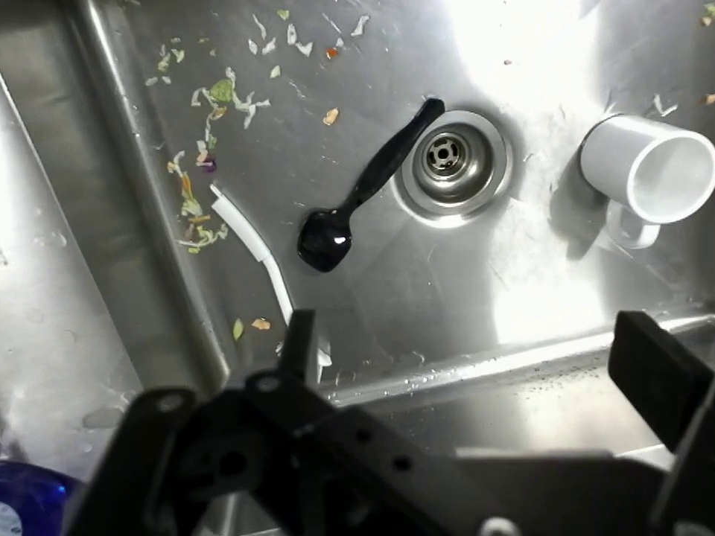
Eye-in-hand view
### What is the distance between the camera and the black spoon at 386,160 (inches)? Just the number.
22.3

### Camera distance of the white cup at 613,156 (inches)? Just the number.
20.7

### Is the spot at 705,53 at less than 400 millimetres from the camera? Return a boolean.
False

